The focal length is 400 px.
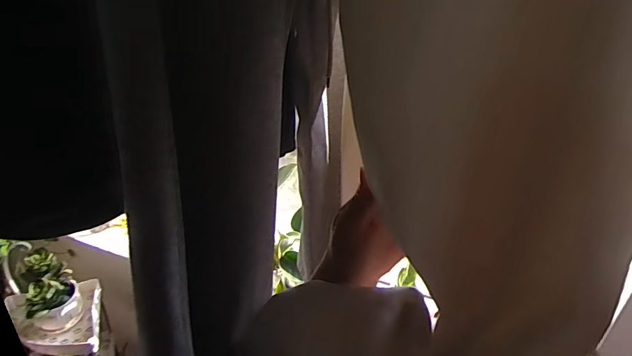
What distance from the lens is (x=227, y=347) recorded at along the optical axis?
41.1 cm

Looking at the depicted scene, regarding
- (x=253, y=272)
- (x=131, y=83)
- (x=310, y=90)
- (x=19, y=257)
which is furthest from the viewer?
(x=19, y=257)

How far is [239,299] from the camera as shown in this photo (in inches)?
15.54

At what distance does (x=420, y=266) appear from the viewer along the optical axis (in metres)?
0.23

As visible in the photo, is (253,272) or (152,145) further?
(253,272)

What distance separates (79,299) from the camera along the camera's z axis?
1097 millimetres

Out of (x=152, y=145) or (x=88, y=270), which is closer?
(x=152, y=145)

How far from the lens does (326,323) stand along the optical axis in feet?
1.12

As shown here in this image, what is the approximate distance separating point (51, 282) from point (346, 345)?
101.9cm

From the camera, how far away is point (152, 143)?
252 millimetres

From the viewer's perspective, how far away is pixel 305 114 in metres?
0.52

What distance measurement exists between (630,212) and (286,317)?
0.943ft

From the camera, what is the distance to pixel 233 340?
0.41 meters

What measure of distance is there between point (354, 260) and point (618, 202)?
0.21 metres

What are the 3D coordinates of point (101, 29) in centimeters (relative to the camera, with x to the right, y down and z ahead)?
(-13.7, -9.5, 25.8)

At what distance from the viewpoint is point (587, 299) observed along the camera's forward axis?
0.648 ft

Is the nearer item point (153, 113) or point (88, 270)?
point (153, 113)

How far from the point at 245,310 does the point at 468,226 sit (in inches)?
10.90

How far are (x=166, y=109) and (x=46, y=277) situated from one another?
1.04 m

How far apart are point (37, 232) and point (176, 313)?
19.9cm

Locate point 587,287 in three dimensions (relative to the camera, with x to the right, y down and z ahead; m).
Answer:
(0.132, 0.053, 0.196)

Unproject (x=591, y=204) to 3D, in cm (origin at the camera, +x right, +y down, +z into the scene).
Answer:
(12.3, 1.2, 18.0)

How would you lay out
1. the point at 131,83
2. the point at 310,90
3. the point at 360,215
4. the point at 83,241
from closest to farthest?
the point at 131,83 < the point at 360,215 < the point at 310,90 < the point at 83,241
